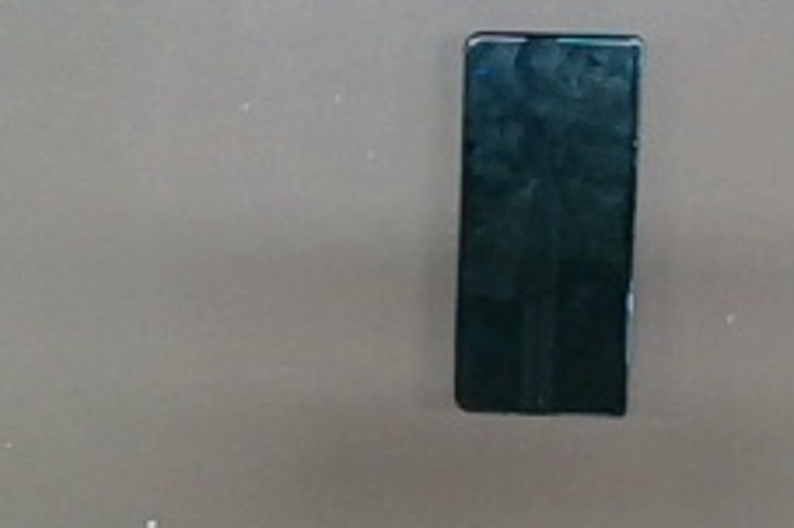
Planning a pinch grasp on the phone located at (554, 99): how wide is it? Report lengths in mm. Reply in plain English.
The breadth of the phone located at (554, 99) is about 70 mm.
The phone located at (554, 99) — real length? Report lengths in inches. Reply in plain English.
The span of the phone located at (554, 99) along its longest direction is 6.1 in.
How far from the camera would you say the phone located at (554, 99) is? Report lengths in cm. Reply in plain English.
The camera is separated from the phone located at (554, 99) by 54.7 cm.
